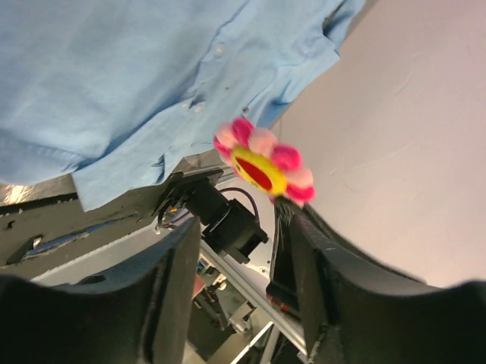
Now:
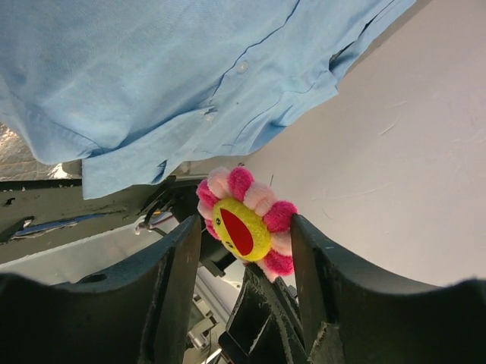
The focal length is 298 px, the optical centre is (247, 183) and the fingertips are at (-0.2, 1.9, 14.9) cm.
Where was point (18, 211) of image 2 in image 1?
[23, 232]
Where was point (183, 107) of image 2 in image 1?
[163, 103]
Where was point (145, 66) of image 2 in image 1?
[106, 68]
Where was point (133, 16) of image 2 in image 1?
[66, 18]
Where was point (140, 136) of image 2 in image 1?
[123, 140]
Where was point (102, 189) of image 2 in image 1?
[99, 198]
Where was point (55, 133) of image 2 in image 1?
[28, 153]
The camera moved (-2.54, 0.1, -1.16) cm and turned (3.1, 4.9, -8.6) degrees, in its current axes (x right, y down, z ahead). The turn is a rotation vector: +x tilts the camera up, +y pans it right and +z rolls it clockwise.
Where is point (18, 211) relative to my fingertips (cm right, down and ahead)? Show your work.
Same point in image 1: (23, 232)
Lens distortion: small
With the camera's turn undone = (23, 232) rotated by (-3.1, -4.9, 8.6) degrees = (-28, 214)
Shift in x = -28 - 18 = -46 px
Pixels from centre = -28 - 247 = -275 px
Depth = (focal length · move right - pixels from centre · move ahead) / shift = (298 · (-2.54) - (-275) · (-1.16)) / (-46) = (-756.92 - 319) / (-46) = -1075.92 / (-46) = 23.4 cm
Right of the camera ≈ -18.2 cm
Down from the camera ≈ 2.2 cm
From the fingertips = (right, down, depth) - fingertips = (-18.2, 2.2, 23.4) - (-0.2, 1.9, 14.9) = (-18.0, 0.3, 8.5) cm
Between the fingers? no
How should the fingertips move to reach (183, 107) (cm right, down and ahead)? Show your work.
Same point in image 1: (163, 103)
Lens distortion: small
With the camera's turn undone = (163, 103) rotated by (-3.1, -4.9, 8.6) degrees = (148, 104)
Shift in x = 148 - 183 = -35 px
Pixels from centre = 148 - 247 = -99 px
Depth = (focal length · move right - pixels from centre · move ahead) / shift = (298 · (-2.54) - (-99) · (-1.16)) / (-35) = (-756.92 - 114.84) / (-35) = -871.76 / (-35) = 24.9 cm
Right of the camera = (x - centre x) · depth / focal length = (183 - 247) · 24.9 / 298 = -5.3 cm
Down from the camera = (y - centre y) · depth / focal length = (107 - 183) · 24.9 / 298 = -6.4 cm
From the fingertips = (right, down, depth) - fingertips = (-5.3, -6.4, 24.9) - (-0.2, 1.9, 14.9) = (-5.1, -8.3, 10.0) cm
Between the fingers? no
